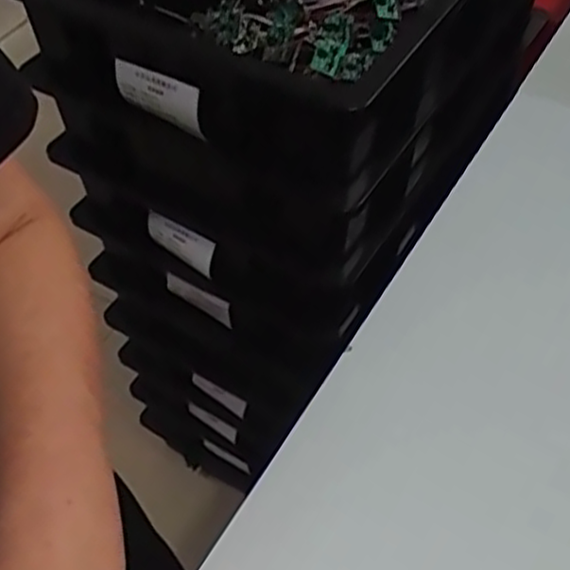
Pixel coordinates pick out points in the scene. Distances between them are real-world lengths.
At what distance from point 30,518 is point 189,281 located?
1.568 ft

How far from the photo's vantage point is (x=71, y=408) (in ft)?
0.884

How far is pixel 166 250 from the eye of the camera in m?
0.684

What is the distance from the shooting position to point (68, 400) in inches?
10.72

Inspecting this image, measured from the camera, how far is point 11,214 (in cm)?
33.2

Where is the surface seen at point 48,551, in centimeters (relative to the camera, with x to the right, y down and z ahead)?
(-6.7, 7.5, 20.9)

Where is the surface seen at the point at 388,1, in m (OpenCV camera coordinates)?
(0.076, -0.209, 0.543)

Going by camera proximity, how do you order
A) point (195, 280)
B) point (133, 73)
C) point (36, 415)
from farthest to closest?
point (195, 280), point (133, 73), point (36, 415)

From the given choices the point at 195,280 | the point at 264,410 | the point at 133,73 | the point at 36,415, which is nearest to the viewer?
the point at 36,415

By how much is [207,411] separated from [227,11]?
50.6 cm

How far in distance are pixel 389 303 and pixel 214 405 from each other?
0.300m

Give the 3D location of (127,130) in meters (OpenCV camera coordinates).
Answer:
(-0.127, -0.124, 0.592)

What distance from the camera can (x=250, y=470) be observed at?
95.7 centimetres

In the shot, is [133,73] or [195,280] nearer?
[133,73]

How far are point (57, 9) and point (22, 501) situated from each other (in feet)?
1.362

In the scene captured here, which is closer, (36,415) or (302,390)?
(36,415)

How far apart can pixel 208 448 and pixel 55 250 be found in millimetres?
669

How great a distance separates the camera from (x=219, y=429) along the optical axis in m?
0.908

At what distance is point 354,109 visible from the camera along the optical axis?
0.441 m

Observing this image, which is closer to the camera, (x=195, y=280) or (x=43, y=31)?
(x=43, y=31)

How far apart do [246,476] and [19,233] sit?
0.729 m

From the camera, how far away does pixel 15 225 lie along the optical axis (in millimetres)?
334

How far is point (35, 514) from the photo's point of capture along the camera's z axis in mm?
220
